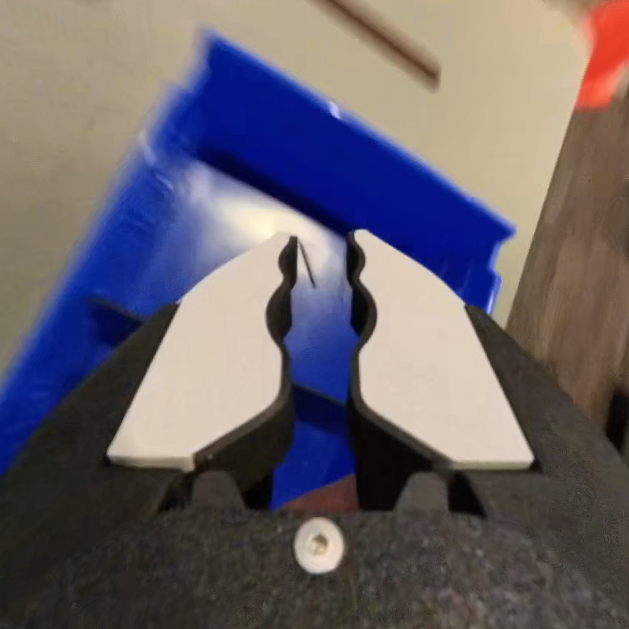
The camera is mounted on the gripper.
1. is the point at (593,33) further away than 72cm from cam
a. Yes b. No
a
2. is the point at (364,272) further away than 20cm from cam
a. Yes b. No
b
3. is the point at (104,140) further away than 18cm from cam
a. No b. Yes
b
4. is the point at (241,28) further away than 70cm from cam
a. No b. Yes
a
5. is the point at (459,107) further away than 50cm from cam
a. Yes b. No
b
